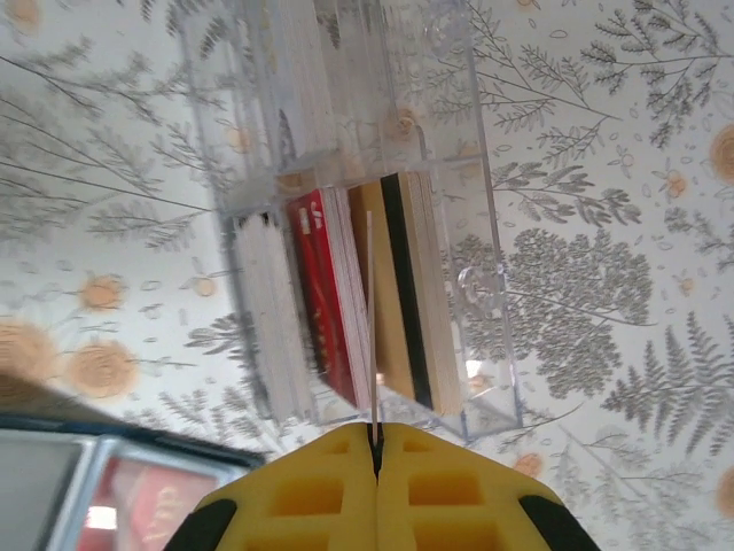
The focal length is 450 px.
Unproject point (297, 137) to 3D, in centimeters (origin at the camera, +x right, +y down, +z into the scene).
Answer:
(-2.8, -5.2, 16.9)

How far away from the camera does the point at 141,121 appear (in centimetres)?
21.7

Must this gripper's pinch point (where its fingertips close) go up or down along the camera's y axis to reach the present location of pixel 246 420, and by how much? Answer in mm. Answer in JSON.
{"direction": "down", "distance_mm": 42}

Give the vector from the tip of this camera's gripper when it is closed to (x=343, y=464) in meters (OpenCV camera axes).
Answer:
(-0.006, -0.005, -0.021)

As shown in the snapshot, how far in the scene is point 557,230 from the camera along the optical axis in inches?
10.73

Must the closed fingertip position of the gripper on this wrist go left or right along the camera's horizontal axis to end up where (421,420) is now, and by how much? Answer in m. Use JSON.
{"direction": "right", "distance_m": 0.029}

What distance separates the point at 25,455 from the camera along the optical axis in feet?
0.673

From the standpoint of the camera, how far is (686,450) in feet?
1.007

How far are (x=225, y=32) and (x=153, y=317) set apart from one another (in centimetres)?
14.8

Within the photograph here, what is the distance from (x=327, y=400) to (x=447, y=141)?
0.159 metres

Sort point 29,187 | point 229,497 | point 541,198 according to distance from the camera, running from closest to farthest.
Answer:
point 229,497 → point 29,187 → point 541,198

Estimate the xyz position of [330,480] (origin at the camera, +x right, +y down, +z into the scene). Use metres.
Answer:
(-0.006, 0.032, 0.070)

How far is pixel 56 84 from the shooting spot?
208mm

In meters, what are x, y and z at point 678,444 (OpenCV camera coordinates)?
(0.212, 0.117, 0.305)

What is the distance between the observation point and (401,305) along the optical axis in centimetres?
16.5

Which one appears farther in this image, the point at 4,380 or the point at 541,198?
the point at 541,198

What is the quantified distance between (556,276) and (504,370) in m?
0.066

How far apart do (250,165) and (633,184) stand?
0.771 feet

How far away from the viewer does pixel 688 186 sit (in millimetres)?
292

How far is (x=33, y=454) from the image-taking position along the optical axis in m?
0.206

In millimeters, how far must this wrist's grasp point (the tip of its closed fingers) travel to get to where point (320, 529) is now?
37

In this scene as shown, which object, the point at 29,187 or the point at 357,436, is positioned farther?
the point at 29,187

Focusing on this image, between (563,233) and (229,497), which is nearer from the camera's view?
(229,497)

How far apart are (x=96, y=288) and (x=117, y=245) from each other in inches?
0.93

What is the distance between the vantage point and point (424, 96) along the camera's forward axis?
0.248 m

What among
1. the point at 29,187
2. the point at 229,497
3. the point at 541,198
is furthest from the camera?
the point at 541,198

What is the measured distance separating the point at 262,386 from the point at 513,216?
0.173m
